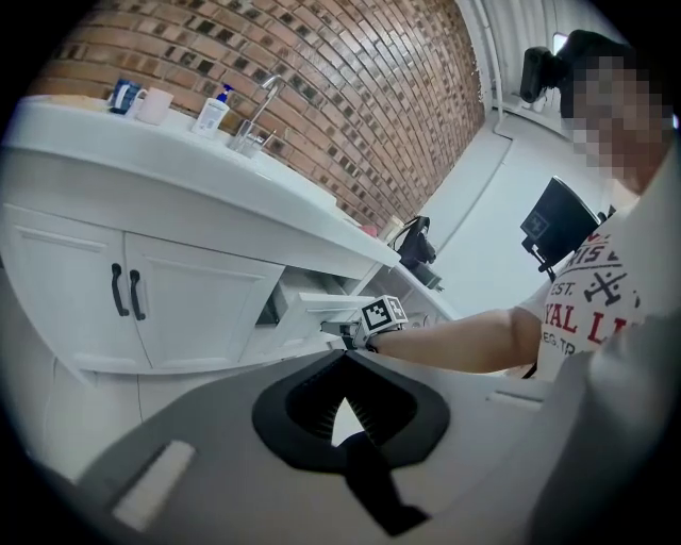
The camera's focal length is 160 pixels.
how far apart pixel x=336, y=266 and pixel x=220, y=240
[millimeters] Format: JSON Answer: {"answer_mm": 293}
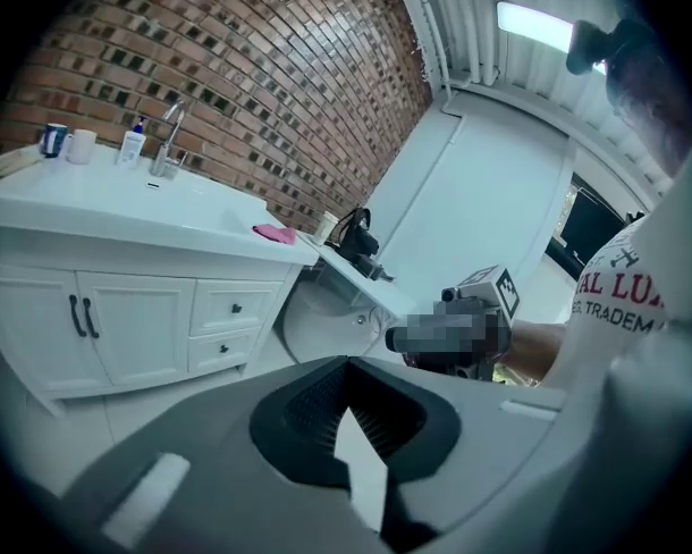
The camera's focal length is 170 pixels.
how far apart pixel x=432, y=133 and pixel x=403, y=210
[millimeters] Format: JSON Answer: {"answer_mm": 948}
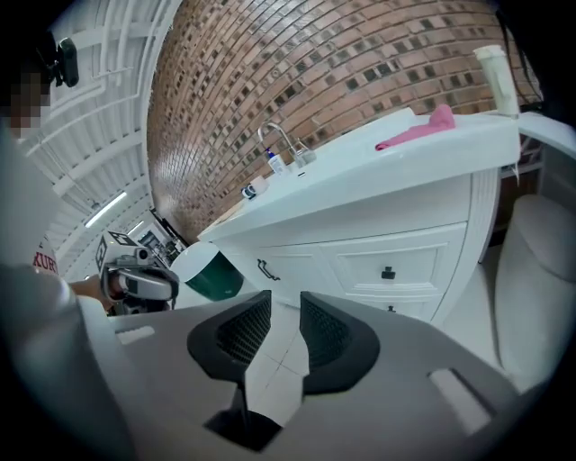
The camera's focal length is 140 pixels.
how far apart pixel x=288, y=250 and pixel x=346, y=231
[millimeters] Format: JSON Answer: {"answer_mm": 200}
